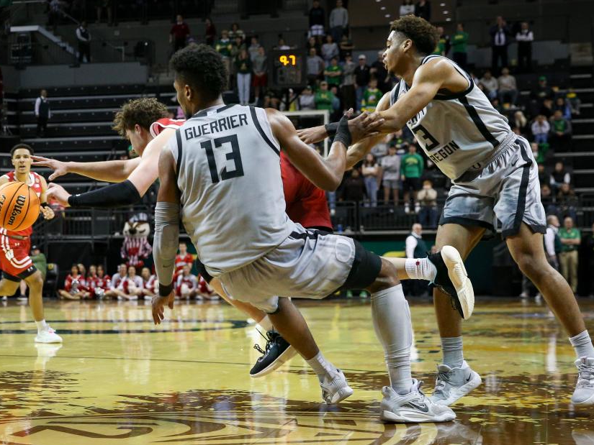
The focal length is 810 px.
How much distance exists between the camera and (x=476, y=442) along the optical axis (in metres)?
3.38

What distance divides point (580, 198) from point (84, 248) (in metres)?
11.5

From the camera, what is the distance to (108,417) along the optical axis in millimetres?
3966

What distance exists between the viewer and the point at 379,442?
3.41 meters

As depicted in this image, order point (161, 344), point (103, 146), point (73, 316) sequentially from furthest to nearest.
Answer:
point (103, 146), point (73, 316), point (161, 344)

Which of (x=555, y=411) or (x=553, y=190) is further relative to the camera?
(x=553, y=190)

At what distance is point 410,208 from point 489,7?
1104 cm

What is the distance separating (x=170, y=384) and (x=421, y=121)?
7.32 feet

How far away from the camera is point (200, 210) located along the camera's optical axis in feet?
12.4

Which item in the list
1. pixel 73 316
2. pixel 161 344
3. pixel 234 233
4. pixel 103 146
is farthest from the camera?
pixel 103 146

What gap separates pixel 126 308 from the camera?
555 inches

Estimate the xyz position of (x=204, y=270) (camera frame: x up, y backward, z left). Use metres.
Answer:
(-0.25, -4.23, 0.49)

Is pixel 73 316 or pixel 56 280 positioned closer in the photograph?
pixel 73 316

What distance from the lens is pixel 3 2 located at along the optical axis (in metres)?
26.8

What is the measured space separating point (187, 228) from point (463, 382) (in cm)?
172

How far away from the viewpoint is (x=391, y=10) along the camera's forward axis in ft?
89.5

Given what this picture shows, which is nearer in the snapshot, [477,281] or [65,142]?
[477,281]

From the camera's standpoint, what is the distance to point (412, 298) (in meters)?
16.4

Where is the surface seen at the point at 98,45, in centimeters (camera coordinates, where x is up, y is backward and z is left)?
(567, -2566, 636)

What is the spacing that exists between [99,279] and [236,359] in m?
12.4

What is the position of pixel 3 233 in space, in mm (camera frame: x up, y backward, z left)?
(-113, -8369, 3068)

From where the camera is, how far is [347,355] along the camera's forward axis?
6.58 m

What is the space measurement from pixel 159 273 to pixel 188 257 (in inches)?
541
